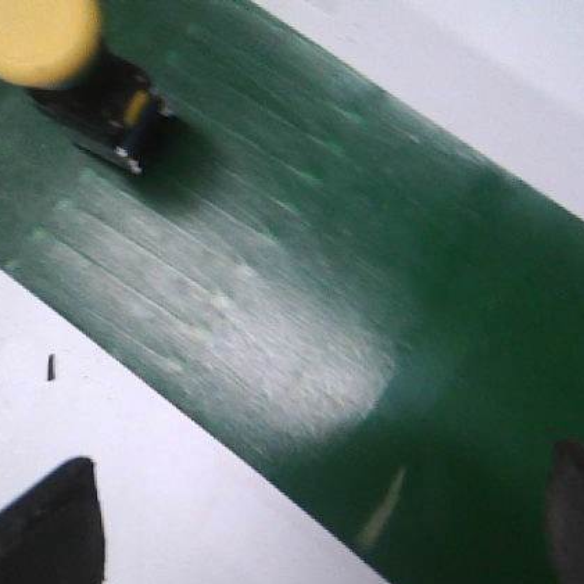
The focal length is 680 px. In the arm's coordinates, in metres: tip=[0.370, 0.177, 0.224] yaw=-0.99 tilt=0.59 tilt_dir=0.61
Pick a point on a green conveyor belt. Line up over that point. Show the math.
Green conveyor belt: pixel (365, 305)
Where the gripper would land: (341, 489)
Error right in the picture: about 0.011 m
Error up in the picture: about 0.066 m
Picture right, in the arm's axes = (cos(yaw), sin(yaw)) = (cos(-0.99), sin(-0.99)) = (0.549, -0.836)
Picture up, in the arm's axes = (-sin(yaw), cos(yaw)) = (0.836, 0.549)
Move = error right * picture right + error up * picture up = 0.011 * (0.549, -0.836) + 0.066 * (0.836, 0.549) = (0.061, 0.027) m
Goal = tip + move = (0.370, 0.177) + (0.061, 0.027) = (0.431, 0.204) m
Distance to move = sqrt(0.061^2 + 0.027^2) = 0.067 m
Lined up before the move (within 0.02 m)? 0.067 >= 0.02, so no
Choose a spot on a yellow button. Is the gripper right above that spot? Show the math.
Yellow button: pixel (35, 42)
Where the gripper would land: (341, 489)
Error right in the picture: about -0.087 m
Error up in the picture: about 0.131 m
Picture right, in the arm's axes = (cos(yaw), sin(yaw)) = (cos(-0.99), sin(-0.99)) = (0.549, -0.836)
Picture up, in the arm's axes = (-sin(yaw), cos(yaw)) = (0.836, 0.549)
Move = error right * picture right + error up * picture up = -0.087 * (0.549, -0.836) + 0.131 * (0.836, 0.549) = (0.062, 0.145) m
Goal = tip + move = (0.370, 0.177) + (0.062, 0.145) = (0.432, 0.322) m
Distance to move = sqrt(0.062^2 + 0.145^2) = 0.158 m
Lined up (within 0.02 m)? 0.158 >= 0.02, so no
